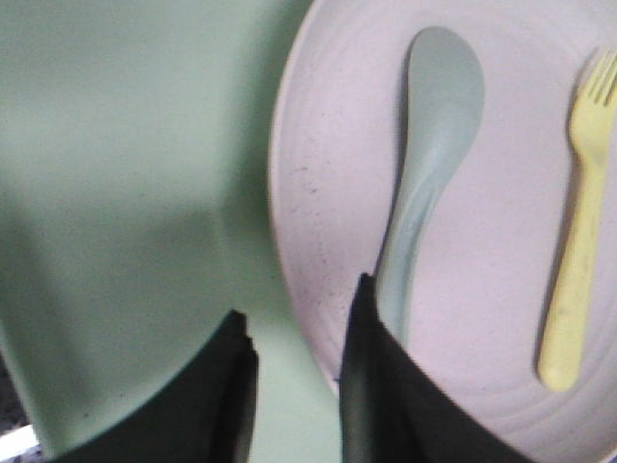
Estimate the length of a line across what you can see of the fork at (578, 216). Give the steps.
Actual span ≈ 15.6 cm
Opposite edges: (549, 388), (607, 50)
Span in the image = √((607 - 549)² + (388 - 50)²) = 343 px
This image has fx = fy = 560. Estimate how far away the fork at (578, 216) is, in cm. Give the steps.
Distance = focal length · actual span / span in the image = 560 · 15.6 / 343 = 25.5 cm
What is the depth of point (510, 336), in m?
0.241
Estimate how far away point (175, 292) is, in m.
0.178
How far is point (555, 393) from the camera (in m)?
0.244
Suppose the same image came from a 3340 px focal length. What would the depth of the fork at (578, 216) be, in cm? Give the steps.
Distance = focal length · actual span / span in the image = 3340 · 15.6 / 343 = 151.9 cm
